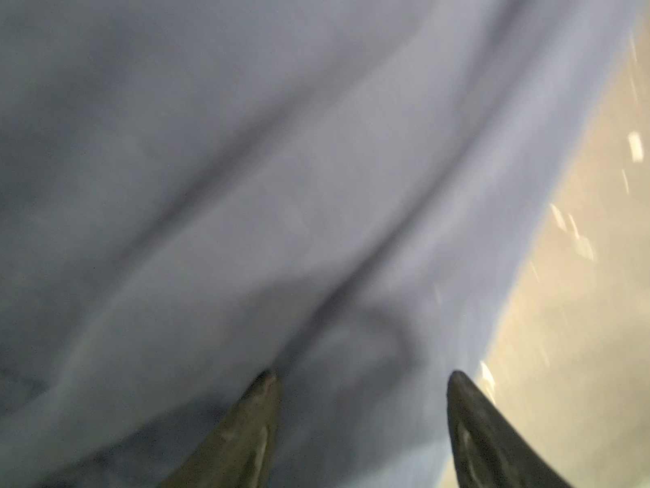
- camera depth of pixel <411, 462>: 116mm.
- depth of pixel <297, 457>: 103mm.
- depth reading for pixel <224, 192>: 93mm.
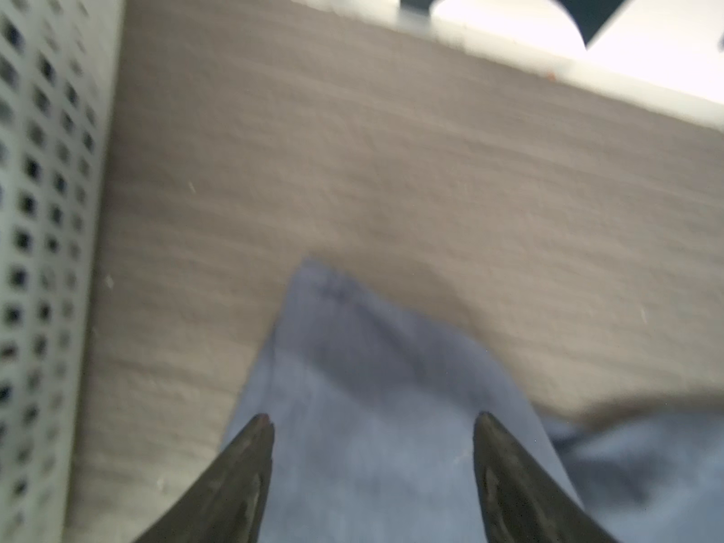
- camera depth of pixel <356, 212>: 152mm.
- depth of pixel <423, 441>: 139mm.
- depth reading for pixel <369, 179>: 154mm.
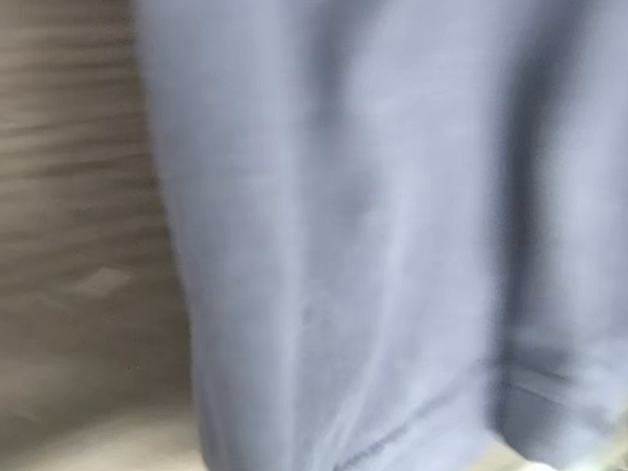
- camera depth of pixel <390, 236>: 114mm.
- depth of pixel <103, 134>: 93mm.
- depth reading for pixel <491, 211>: 133mm.
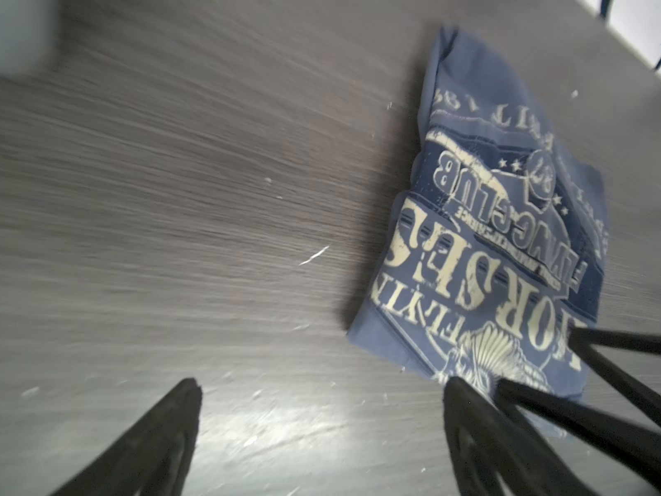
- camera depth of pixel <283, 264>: 182mm.
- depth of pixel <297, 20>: 182mm.
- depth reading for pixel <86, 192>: 136mm.
